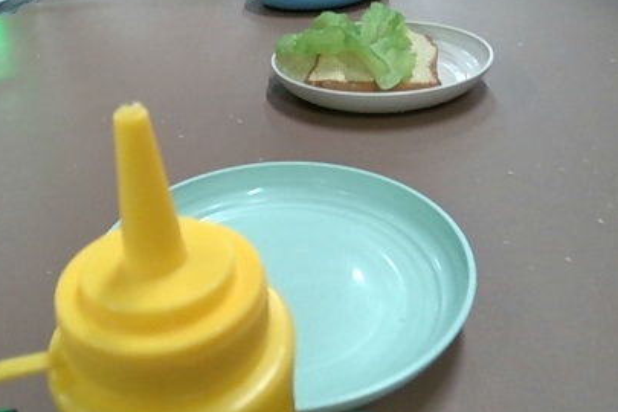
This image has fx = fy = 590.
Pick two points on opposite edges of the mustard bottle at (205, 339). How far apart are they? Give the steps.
Physical span ≈ 4.1 cm
Endpoints: (51, 345), (292, 337)
Span in the image = √((292 − 51)² + (345 − 337)²) = 241 px
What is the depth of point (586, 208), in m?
0.358
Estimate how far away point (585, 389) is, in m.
0.250
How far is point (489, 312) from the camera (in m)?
0.294
